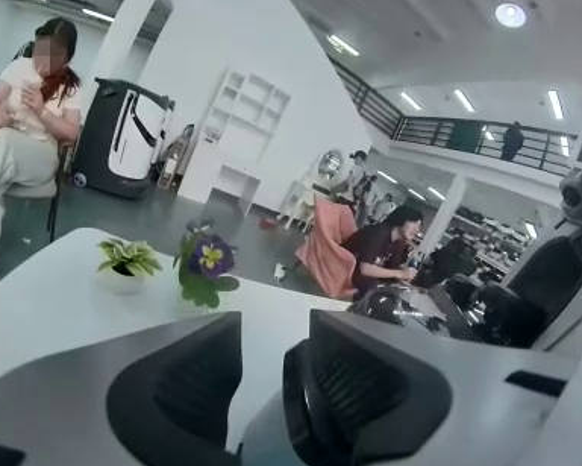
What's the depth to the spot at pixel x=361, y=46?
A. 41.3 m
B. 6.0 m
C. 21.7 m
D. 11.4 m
B.

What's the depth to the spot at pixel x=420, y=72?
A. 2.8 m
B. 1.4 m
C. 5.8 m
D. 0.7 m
C.

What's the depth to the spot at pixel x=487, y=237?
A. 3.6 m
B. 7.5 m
A.

